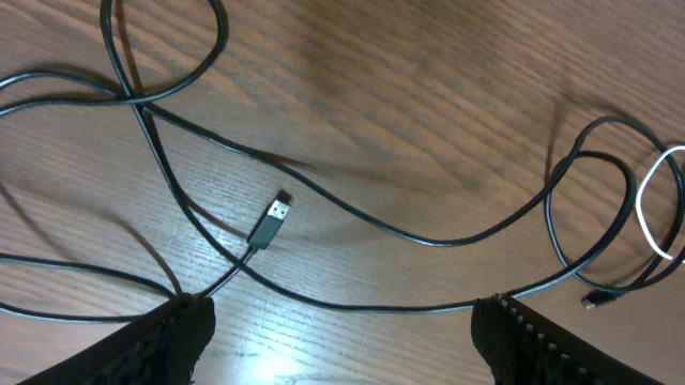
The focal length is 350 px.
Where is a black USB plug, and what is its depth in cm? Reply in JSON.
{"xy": [270, 222], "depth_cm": 24.4}
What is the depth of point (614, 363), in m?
0.06
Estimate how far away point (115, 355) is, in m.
0.06
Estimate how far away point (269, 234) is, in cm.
24.6
